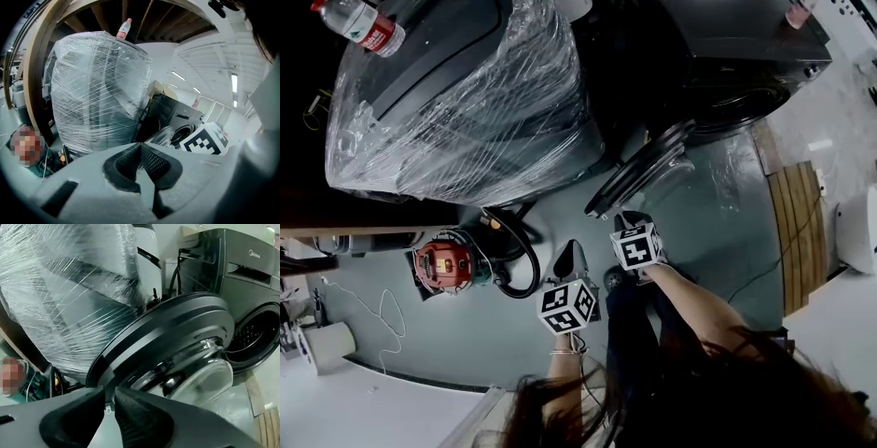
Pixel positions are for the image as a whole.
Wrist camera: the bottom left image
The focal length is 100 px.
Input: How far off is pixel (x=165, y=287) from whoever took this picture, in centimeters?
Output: Somewhere near 123.3 cm.
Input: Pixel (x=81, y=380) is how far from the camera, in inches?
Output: Pixel (x=81, y=380) sits about 24.3 in away.
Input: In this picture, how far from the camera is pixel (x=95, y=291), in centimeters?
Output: About 28.0 cm.
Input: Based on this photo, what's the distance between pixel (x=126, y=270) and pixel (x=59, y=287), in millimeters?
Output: Somewhere around 220 mm.
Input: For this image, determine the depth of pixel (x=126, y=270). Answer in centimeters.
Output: Pixel (x=126, y=270) sits about 30.8 cm away.
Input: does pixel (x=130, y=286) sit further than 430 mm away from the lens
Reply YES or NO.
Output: NO.
